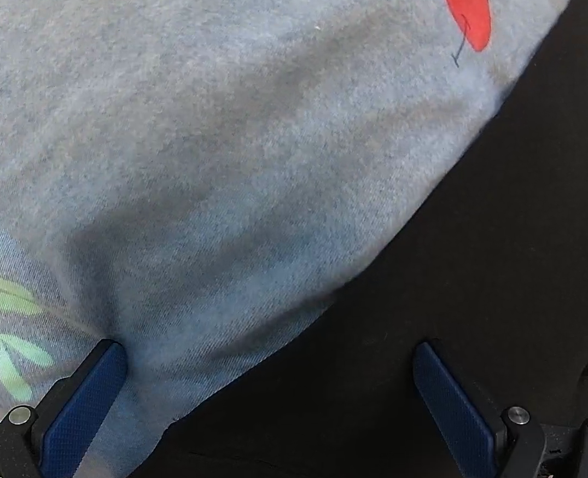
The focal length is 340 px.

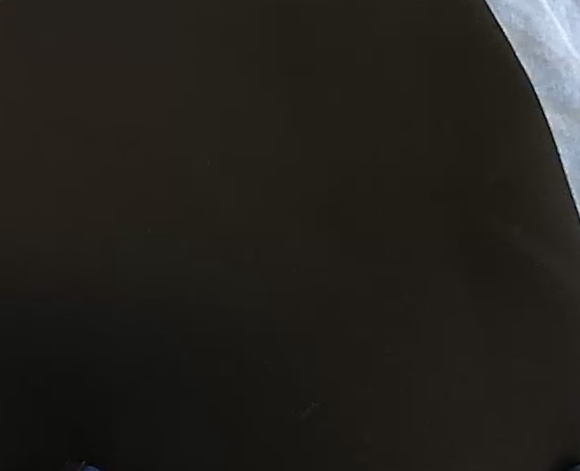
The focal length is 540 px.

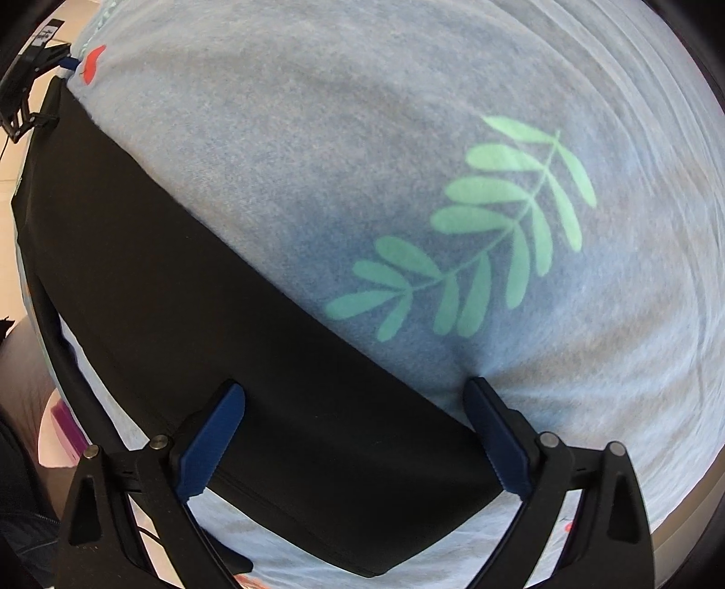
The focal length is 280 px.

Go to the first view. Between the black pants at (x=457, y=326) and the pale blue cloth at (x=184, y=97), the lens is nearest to the pale blue cloth.
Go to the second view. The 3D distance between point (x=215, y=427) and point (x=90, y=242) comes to 5.3 cm.
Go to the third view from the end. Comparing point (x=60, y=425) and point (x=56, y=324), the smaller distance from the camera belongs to point (x=60, y=425).
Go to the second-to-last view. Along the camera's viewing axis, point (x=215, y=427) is 10.7 cm out.
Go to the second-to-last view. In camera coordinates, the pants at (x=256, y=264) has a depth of 12.1 cm.
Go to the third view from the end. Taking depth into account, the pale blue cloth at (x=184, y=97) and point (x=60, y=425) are 10.8 cm apart.
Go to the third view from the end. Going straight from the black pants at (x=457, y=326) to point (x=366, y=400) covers 4.8 cm.
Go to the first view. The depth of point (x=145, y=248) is 10.6 cm.
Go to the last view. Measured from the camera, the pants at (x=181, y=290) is 12.0 cm away.
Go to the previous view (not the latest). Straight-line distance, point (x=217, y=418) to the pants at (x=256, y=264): 3.5 cm.
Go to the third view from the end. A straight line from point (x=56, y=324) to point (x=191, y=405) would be 6.2 cm long.
